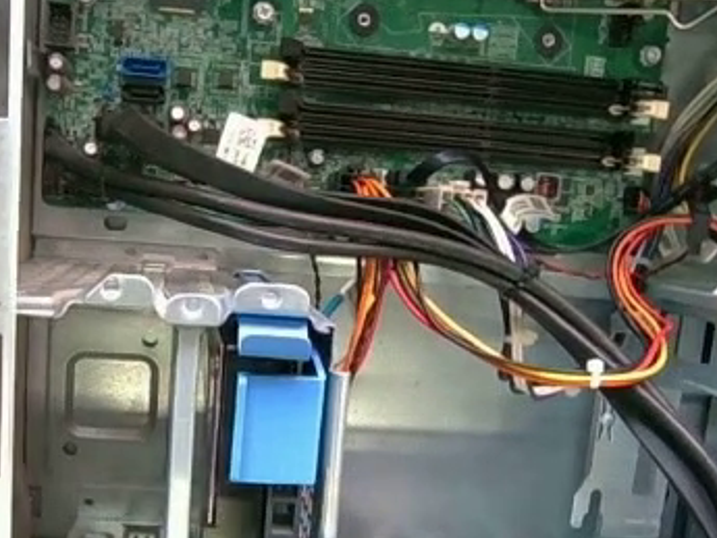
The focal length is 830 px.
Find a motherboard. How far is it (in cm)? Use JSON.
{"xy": [312, 3], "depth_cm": 31.2}
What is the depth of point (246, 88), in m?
0.31
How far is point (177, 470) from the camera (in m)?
0.20
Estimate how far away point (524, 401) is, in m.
0.37
